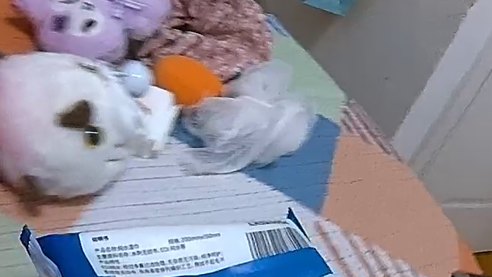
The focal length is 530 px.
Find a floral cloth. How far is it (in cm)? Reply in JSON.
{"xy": [214, 18], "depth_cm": 37.4}
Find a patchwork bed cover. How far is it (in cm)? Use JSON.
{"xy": [368, 213], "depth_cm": 34.3}
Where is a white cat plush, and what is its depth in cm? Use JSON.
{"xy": [58, 130], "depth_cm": 23.5}
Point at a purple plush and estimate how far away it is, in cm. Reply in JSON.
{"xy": [87, 12], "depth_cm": 34.8}
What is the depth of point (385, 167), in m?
0.392
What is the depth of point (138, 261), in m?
0.167
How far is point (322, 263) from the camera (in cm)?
19.4
